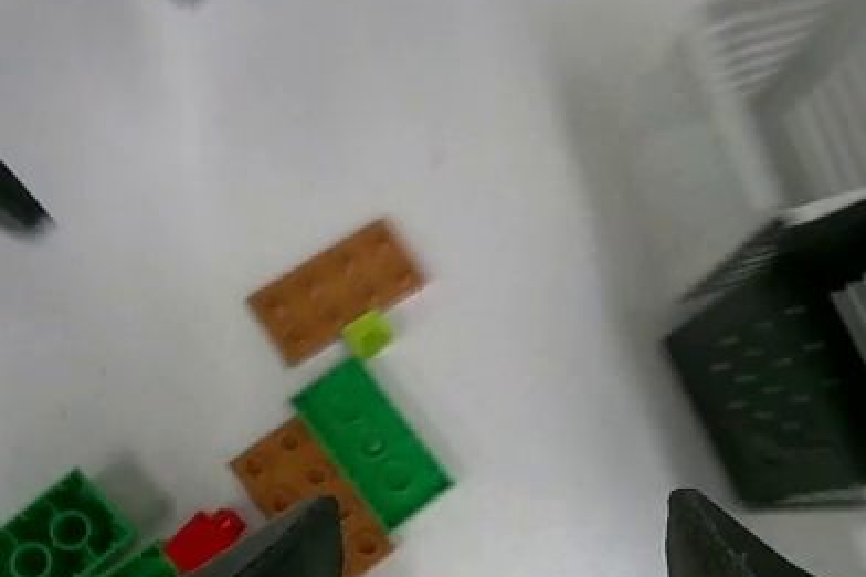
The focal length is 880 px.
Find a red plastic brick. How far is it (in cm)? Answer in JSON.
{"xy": [208, 531], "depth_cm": 29.7}
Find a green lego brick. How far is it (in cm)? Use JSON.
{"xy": [67, 538], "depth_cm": 30.0}
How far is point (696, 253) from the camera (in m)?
0.322
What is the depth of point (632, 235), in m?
0.373
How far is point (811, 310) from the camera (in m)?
0.379
